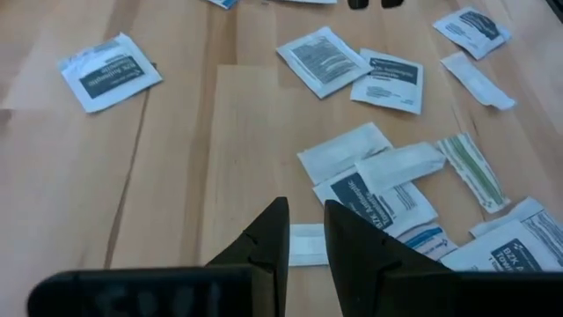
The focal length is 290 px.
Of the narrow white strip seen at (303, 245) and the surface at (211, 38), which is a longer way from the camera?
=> the surface at (211, 38)
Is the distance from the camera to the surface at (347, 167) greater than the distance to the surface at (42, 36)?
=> nope
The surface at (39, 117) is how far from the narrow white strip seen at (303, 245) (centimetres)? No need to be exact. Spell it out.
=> eighteen centimetres
